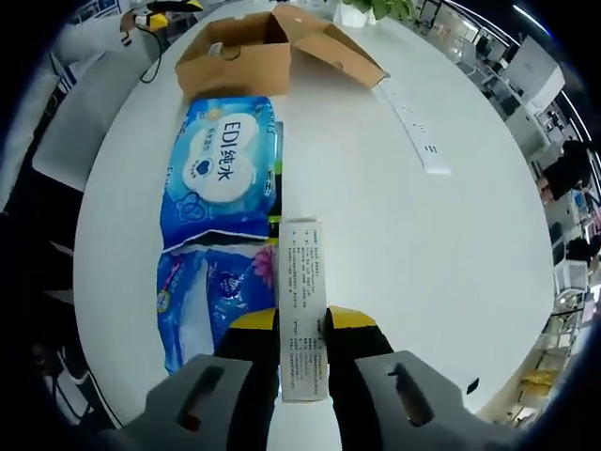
[request] Please give distance of the blue wet-wipe packs located at 221,178 from the white printed box located at 302,305.
A. 124 millimetres
B. 58 millimetres
[reply] A. 124 millimetres
[request] The counter located at 441,272 or the white printed box located at 302,305, farther from camera?
A. the white printed box
B. the counter
[reply] B. the counter
[request] Where along the depth axis is the blue wet-wipe packs located at 221,178, counting from the camera?
A. 37 millimetres
B. 160 millimetres
C. 77 millimetres
D. 335 millimetres
[reply] B. 160 millimetres
